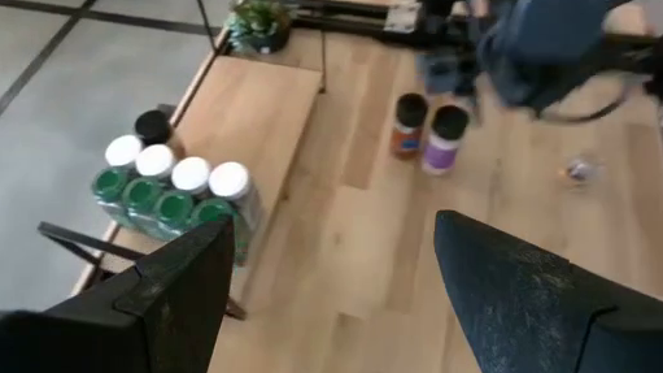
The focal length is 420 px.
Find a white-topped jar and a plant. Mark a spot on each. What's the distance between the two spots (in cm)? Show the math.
White-topped jar: pixel (192, 170), depth ~ 49.0 cm
Plant: pixel (258, 21), depth ~ 74.0 cm
Difference across the image ~ 26.1 cm
Depth difference = 74.0 - 49.0 = 25.0 cm
Distance = sqrt(difference across the image**2 + depth difference**2) = sqrt(26.1**2 + 25.0**2) = 36.1 cm
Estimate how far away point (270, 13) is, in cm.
73.6
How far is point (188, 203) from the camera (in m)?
0.469
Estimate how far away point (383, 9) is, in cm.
82.9
